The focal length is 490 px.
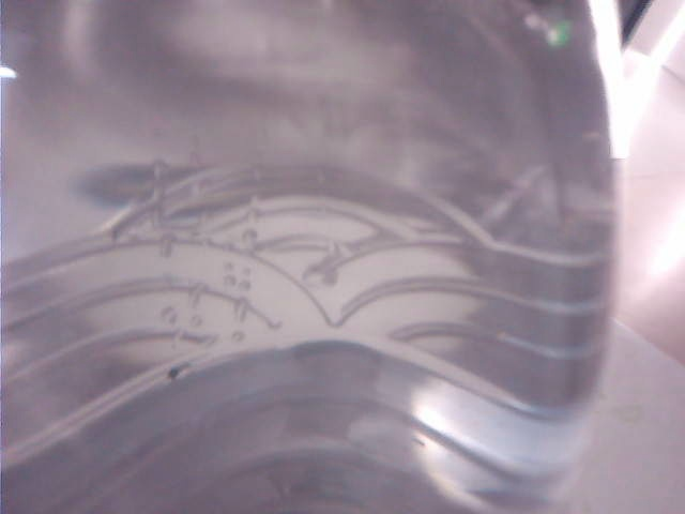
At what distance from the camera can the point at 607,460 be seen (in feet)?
0.837

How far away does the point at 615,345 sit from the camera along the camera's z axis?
330 millimetres

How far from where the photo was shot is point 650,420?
0.286m

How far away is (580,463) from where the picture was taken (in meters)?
0.250

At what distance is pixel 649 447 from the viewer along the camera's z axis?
0.884 feet
